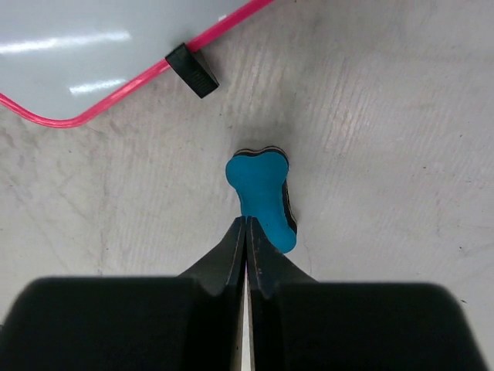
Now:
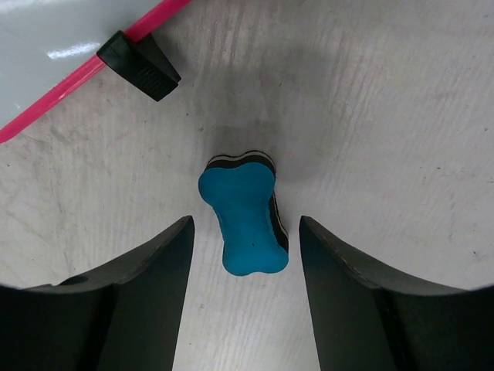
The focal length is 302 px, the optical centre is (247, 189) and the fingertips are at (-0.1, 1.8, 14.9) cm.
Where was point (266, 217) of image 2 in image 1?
[279, 199]
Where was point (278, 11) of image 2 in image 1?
[296, 38]
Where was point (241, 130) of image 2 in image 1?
[263, 129]
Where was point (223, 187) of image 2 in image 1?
[246, 171]
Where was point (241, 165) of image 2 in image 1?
[262, 154]
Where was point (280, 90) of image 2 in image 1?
[295, 97]
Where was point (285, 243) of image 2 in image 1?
[294, 228]
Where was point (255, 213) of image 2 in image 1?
[270, 195]
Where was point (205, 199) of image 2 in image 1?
[230, 182]
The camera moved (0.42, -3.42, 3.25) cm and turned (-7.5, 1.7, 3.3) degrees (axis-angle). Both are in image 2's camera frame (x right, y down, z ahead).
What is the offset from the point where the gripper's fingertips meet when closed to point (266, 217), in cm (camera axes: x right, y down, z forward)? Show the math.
Same point in image 1: (279, 199)
Lens distortion: small
With the camera's turn undone = (279, 199) rotated by (7.5, -1.7, -3.3) degrees = (269, 158)
Shift in y = 158 - 217 = -59 px
Pixels from centre = 158 - 189 = -31 px
Depth = (focal length * move down - pixels from centre * move ahead) / shift = (302 * (-3.42) - (-31) * 3.25) / (-59) = (-1032.84 - (-100.75)) / (-59) = -932.09 / (-59) = 15.8 cm
Right of the camera = (x - centre x) * depth / focal length = (266 - 247) * 15.8 / 302 = 1.0 cm
Down from the camera = (y - centre y) * depth / focal length = (217 - 189) * 15.8 / 302 = 1.5 cm
Offset = (right, down, depth) - fingertips = (1.0, 1.5, 15.8) - (-0.1, 1.8, 14.9) = (1.1, -0.3, 0.9) cm
Between the fingers? maybe
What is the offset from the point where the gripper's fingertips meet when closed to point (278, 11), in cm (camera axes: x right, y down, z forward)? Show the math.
Same point in image 1: (296, 38)
Lens distortion: small
With the camera's turn undone = (296, 38) rotated by (7.5, -1.7, -3.3) degrees = (280, -17)
Shift in y = -17 - 11 = -28 px
Pixels from centre = -17 - 189 = -206 px
Depth = (focal length * move down - pixels from centre * move ahead) / shift = (302 * (-3.42) - (-206) * 3.25) / (-28) = (-1032.84 - (-669.5)) / (-28) = -363.34 / (-28) = 13.0 cm
Right of the camera = (x - centre x) * depth / focal length = (278 - 247) * 13.0 / 302 = 1.3 cm
Down from the camera = (y - centre y) * depth / focal length = (11 - 189) * 13.0 / 302 = -7.7 cm
Offset = (right, down, depth) - fingertips = (1.3, -7.7, 13.0) - (-0.1, 1.8, 14.9) = (1.4, -9.5, -1.9) cm
Between the fingers? no
